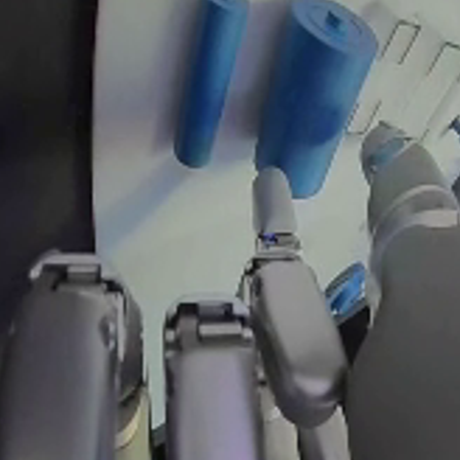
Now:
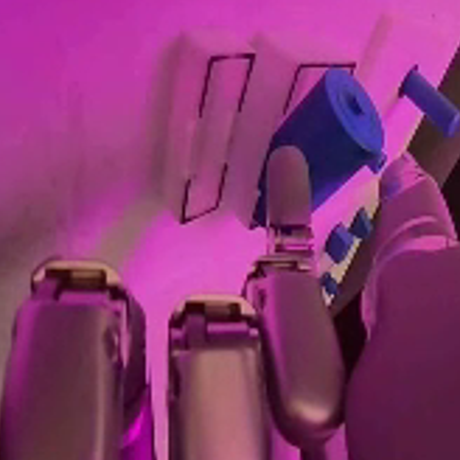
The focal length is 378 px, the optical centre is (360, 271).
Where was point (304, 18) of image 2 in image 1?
[443, 7]
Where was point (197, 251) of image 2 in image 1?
[330, 167]
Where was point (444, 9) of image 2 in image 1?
out of view
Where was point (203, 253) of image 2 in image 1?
[333, 171]
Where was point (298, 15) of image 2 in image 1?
[440, 4]
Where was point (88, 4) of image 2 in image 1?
out of view
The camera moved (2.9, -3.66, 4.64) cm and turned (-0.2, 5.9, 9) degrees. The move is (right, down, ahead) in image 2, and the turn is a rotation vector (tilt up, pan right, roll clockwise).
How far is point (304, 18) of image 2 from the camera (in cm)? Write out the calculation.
Same point in image 1: (443, 7)
Lens distortion: too large to triangulate
Depth ≈ 13.4 cm
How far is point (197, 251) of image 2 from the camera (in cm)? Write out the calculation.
Same point in image 1: (330, 167)
Lens distortion: too large to triangulate
Depth ≈ 16.7 cm
